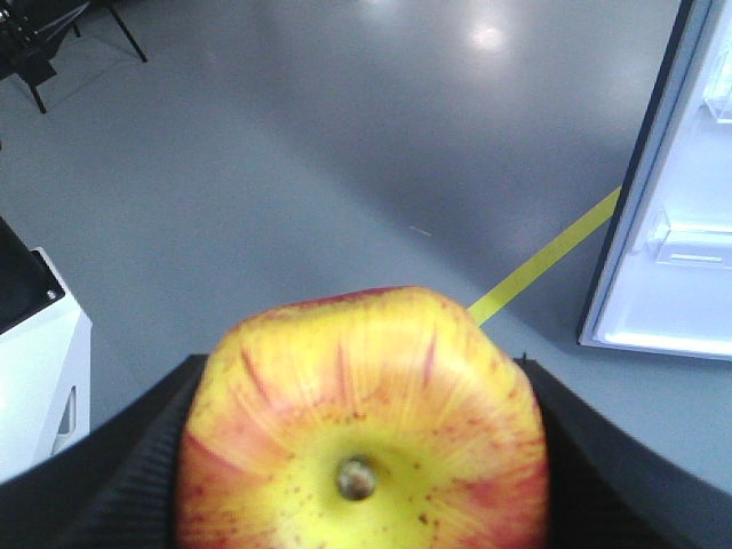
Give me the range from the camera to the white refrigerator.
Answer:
106.1 cm.
